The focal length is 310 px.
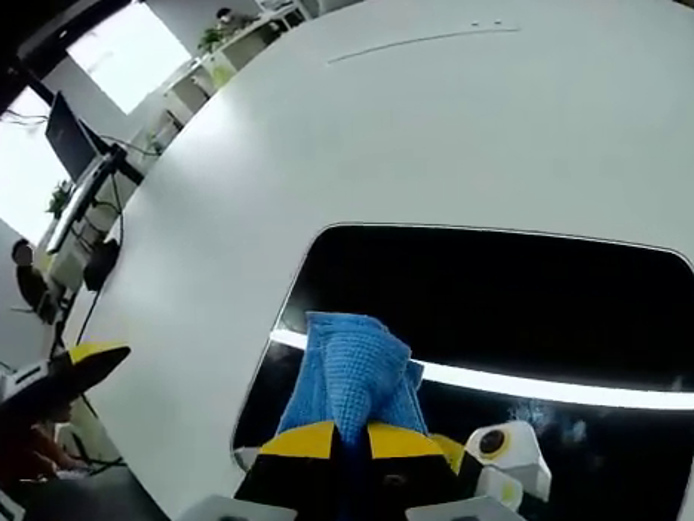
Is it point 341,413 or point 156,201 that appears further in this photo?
point 156,201

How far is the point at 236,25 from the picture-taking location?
3.071 metres

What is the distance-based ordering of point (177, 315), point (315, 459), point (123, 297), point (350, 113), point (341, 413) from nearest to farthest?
point (315, 459)
point (341, 413)
point (177, 315)
point (350, 113)
point (123, 297)

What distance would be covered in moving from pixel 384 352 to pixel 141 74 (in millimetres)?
5183

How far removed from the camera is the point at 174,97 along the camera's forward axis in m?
3.384

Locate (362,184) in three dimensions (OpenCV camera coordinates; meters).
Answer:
(0.011, -0.054, 0.218)

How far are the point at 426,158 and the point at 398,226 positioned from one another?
0.212ft

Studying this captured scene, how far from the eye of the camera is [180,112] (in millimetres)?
3602

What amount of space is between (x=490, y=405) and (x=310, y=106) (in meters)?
0.354

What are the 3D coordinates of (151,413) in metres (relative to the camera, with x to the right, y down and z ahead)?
(-0.155, 0.120, 0.191)

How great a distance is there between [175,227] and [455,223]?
314 millimetres

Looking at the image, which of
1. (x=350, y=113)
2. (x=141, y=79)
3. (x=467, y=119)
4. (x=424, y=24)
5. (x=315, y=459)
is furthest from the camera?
(x=141, y=79)

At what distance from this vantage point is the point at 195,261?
267mm

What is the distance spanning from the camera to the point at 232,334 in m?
0.196

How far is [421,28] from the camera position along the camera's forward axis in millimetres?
378

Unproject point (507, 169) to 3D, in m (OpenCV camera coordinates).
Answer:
(0.101, -0.058, 0.171)

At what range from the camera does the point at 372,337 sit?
110 mm

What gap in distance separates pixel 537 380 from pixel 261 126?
400mm

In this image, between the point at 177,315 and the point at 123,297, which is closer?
the point at 177,315

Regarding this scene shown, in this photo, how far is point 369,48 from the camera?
0.396m

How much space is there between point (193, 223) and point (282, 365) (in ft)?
0.739

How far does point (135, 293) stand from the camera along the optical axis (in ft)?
1.002

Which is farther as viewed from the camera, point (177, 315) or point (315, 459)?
point (177, 315)
